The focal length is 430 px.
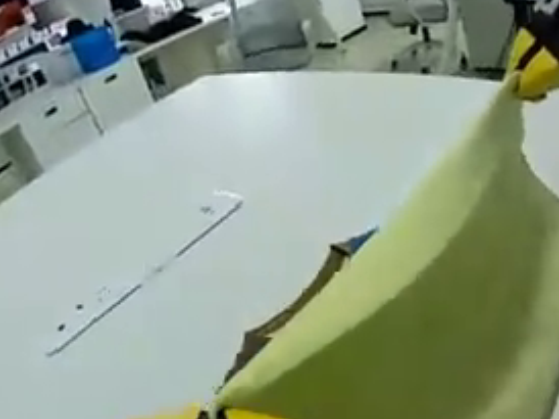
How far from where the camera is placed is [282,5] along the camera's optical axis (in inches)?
105.68

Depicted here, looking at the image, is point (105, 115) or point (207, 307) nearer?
point (207, 307)

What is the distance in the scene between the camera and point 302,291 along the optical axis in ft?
1.248

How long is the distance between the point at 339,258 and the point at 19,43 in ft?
20.135

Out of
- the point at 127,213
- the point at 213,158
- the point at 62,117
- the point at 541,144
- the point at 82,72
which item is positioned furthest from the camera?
the point at 82,72

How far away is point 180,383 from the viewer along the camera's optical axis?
32.3 cm

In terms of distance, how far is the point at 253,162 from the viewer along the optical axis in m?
0.624

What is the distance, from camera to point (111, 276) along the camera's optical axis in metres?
0.475

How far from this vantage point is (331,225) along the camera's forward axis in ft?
1.480

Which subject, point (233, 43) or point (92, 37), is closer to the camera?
point (92, 37)

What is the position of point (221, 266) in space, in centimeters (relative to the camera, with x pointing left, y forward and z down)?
(5.9, 44.0, 5.9)

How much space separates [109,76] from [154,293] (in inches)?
84.23

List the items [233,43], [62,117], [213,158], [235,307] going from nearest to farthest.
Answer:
[235,307] → [213,158] → [62,117] → [233,43]

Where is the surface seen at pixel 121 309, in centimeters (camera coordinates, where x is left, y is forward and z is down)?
(16.4, 42.2, 10.5)

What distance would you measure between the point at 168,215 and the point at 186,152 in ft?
0.671

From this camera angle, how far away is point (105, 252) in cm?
52.7

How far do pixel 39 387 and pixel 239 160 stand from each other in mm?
421

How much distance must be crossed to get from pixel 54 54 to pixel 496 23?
2.878 meters

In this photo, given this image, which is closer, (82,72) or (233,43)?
(82,72)

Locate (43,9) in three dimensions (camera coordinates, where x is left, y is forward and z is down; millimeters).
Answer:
(2804, 4370, -2555)

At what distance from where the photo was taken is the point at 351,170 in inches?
21.02

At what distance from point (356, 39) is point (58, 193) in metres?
4.094

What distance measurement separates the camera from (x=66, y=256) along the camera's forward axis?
54.4 centimetres
